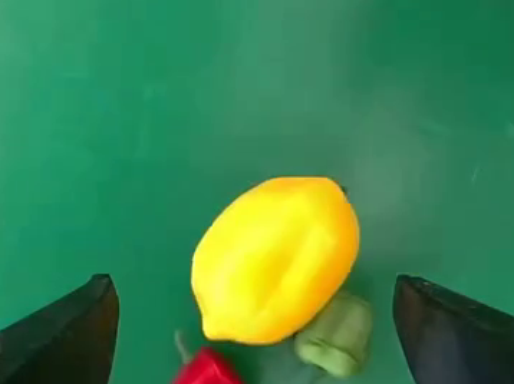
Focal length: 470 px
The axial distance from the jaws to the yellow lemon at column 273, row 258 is 0.025 m.
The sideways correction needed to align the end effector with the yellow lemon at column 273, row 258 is 0.006 m to the right.
